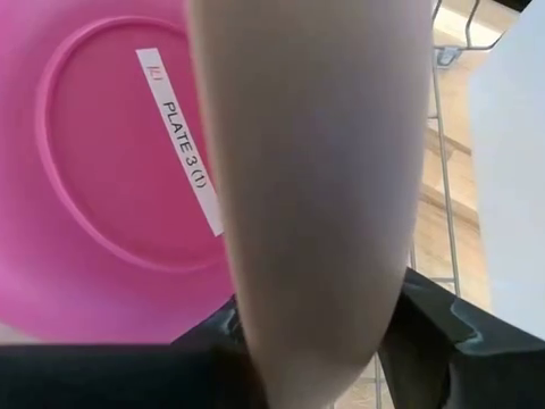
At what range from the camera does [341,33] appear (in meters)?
0.051

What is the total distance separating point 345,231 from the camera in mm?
62

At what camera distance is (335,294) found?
6.6 centimetres

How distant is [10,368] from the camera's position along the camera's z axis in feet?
0.119

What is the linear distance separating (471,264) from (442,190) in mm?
57

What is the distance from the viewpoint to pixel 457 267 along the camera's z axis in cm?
25.1

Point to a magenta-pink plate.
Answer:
(94, 170)

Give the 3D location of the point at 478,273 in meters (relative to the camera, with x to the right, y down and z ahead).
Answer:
(0.146, 0.048, 0.250)

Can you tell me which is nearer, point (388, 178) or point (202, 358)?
point (202, 358)

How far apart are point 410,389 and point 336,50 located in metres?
0.064

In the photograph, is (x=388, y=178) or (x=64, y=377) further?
(x=388, y=178)

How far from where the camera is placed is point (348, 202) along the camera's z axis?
60mm

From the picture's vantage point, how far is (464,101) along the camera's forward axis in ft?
0.926

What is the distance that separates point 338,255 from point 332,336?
0.058 ft

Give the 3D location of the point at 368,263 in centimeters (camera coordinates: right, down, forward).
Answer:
(1.7, 1.0, 6.5)

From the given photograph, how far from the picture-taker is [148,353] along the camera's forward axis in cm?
3.5

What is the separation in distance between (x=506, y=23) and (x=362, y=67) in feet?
1.105
